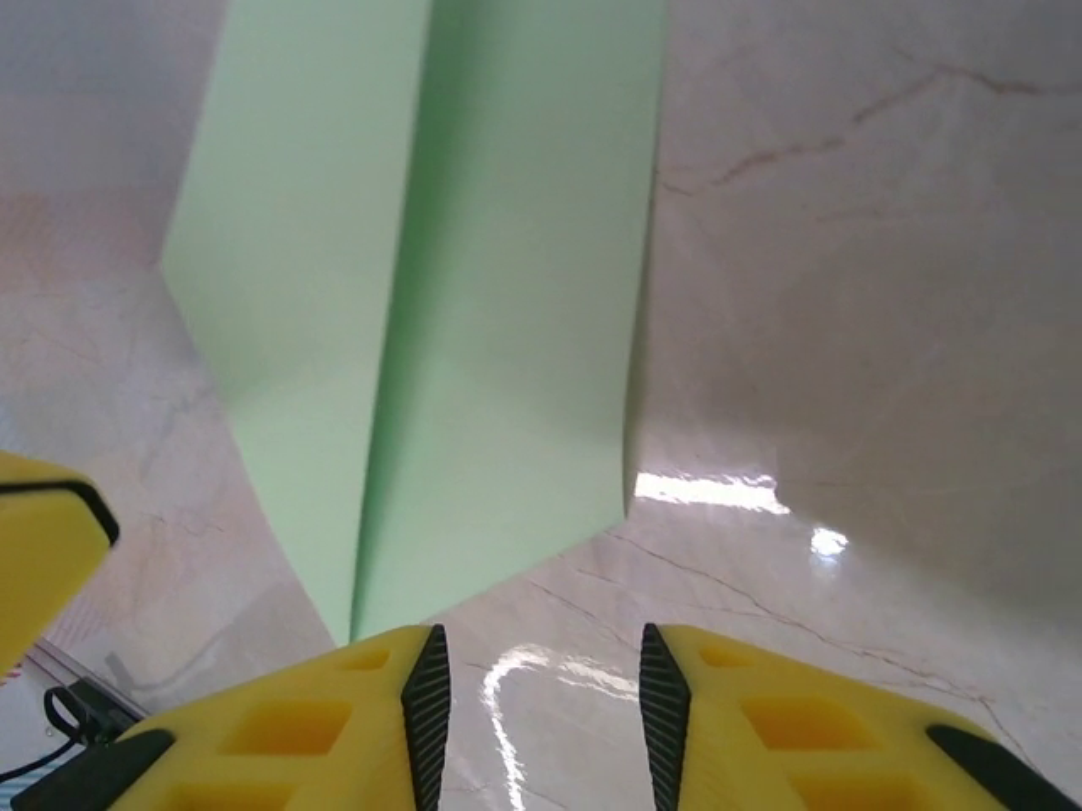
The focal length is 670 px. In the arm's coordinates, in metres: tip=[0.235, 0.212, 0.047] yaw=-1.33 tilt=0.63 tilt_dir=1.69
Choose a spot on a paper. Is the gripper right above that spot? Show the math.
Paper: at (459, 304)
Spot straight below the gripper: (665, 534)
Error right in the image ≈ -0.046 m
Error up in the image ≈ 0.037 m
Image right, in the arm's axes = (cos(yaw), sin(yaw)) = (cos(-1.33), sin(-1.33)) = (0.238, -0.971)
Image up, in the arm's axes = (-sin(yaw), cos(yaw)) = (0.971, 0.238)
Move = error right · image right + error up · image up = -0.046 · (0.238, -0.971) + 0.037 · (0.971, 0.238) = (0.025, 0.053) m
New position = tip + move = (0.235, 0.212) + (0.025, 0.053) = (0.260, 0.265) m
Distance to move = √(0.025² + 0.053²) = 0.059 m
Lined up (within 0.02 m)? 0.059 ≥ 0.02, so no
